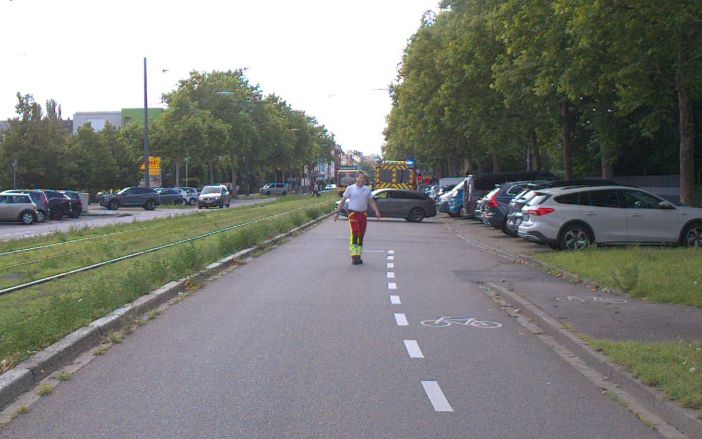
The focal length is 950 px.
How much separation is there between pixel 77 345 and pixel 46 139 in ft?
210

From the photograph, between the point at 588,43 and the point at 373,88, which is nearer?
the point at 588,43

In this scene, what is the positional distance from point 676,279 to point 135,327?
747 centimetres

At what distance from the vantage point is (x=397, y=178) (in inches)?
2144

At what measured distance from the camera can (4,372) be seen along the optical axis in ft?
23.2

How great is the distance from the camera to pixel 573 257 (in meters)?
18.1

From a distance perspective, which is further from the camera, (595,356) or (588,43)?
(588,43)

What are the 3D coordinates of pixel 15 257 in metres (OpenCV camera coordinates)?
(-7.27, 0.78, 20.21)

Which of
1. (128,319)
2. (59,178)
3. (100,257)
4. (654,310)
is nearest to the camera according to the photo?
(128,319)

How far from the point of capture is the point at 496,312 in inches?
458

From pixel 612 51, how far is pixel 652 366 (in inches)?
759

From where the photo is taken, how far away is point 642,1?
21.5 m

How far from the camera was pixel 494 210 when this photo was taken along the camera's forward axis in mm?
29747

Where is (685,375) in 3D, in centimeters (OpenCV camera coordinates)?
(239, 106, 708)

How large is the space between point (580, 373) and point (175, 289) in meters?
6.41

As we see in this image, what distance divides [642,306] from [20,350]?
707cm

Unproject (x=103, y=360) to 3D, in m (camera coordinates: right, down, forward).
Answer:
(-2.08, 1.13, 7.94)

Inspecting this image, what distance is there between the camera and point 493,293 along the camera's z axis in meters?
13.7

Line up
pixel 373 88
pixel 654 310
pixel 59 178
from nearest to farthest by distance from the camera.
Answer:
1. pixel 654 310
2. pixel 59 178
3. pixel 373 88

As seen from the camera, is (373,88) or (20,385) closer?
(20,385)

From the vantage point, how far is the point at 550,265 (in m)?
18.0

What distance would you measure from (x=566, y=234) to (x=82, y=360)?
51.0 feet

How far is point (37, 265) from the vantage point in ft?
58.1
